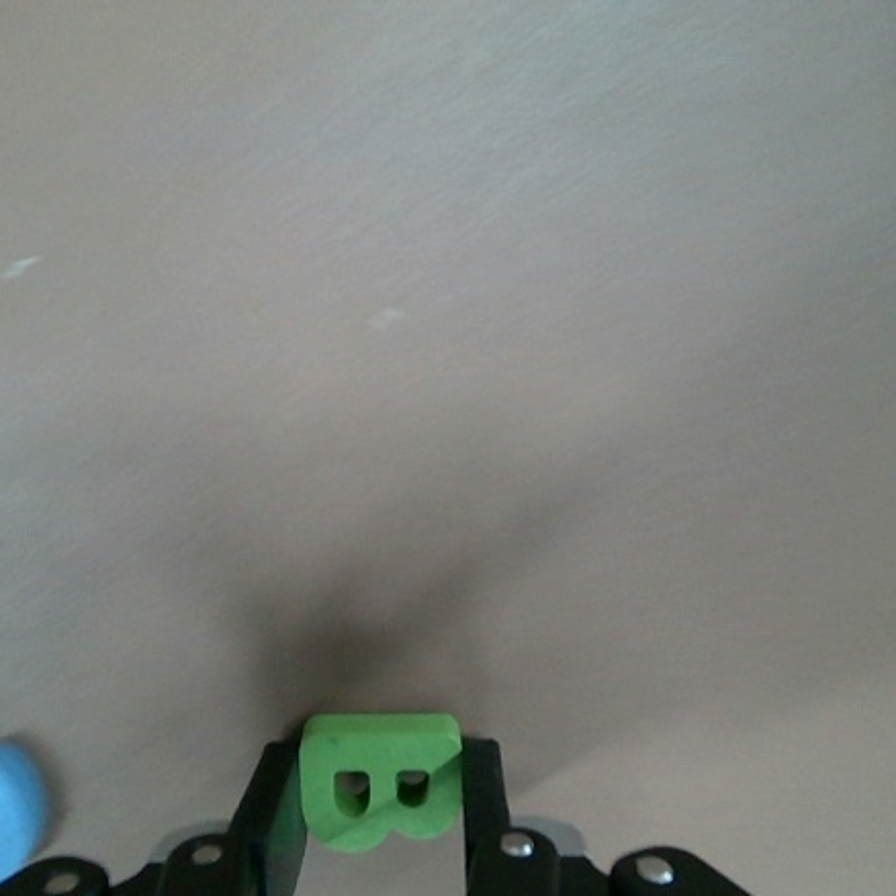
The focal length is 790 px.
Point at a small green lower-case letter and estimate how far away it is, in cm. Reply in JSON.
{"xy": [379, 776], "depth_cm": 14.9}
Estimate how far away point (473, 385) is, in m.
0.15
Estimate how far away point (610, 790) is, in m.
0.17
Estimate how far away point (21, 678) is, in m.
0.15
